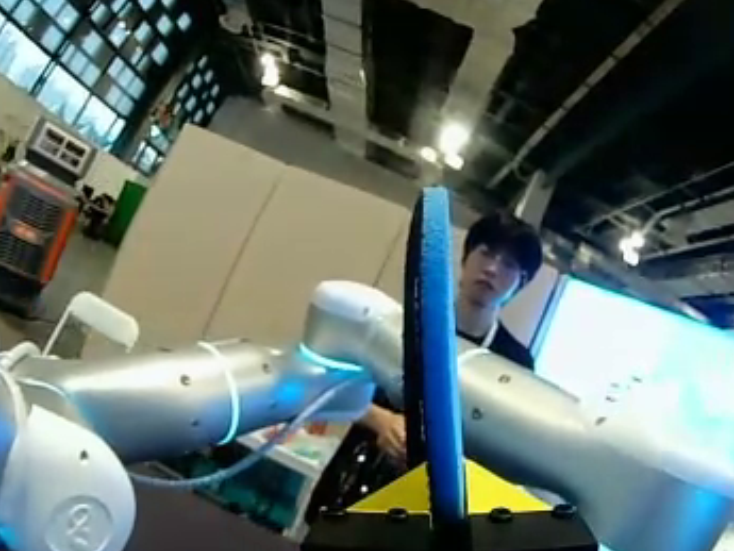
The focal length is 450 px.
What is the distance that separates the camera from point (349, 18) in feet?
22.09

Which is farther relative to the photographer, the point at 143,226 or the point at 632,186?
the point at 632,186

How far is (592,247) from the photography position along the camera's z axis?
8.19m

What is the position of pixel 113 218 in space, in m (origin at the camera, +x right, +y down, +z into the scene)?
(-4.408, -0.992, 6.837)

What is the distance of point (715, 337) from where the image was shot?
138.1 cm

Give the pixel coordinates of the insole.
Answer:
(435, 345)

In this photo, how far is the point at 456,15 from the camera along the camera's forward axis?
5.71m

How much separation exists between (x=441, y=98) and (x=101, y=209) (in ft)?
20.47

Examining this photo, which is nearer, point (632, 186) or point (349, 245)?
point (349, 245)

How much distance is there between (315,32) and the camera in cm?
744.7

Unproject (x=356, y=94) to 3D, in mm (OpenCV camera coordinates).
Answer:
(-313, -3541, 8382)

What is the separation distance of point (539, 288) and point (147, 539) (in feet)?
6.18

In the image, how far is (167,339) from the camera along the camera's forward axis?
2.39 metres

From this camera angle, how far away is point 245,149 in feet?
8.16

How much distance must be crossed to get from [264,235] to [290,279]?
29.0 cm

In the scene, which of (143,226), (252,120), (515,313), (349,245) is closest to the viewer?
(515,313)

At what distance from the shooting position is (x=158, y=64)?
7.98m

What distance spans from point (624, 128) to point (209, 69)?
8340mm
